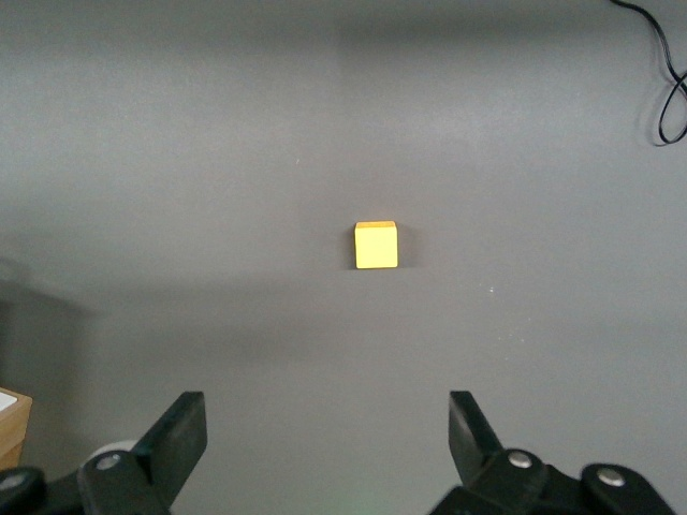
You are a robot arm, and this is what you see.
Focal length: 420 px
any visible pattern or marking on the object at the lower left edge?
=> It has a wood grain look with a white patch on top.
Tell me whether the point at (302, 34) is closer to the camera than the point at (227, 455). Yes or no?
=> yes
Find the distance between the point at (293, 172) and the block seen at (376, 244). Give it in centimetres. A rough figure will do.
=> ~15 centimetres
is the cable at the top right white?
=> No, it's black.
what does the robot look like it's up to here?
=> It looks like the open gripper is lining up to pick up a small cube.
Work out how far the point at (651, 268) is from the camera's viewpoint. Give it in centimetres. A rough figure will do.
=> ~54 centimetres
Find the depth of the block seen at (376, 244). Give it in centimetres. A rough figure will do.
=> ~50 centimetres
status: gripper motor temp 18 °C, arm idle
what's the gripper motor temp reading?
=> The gripper motor temp is 18 °C.
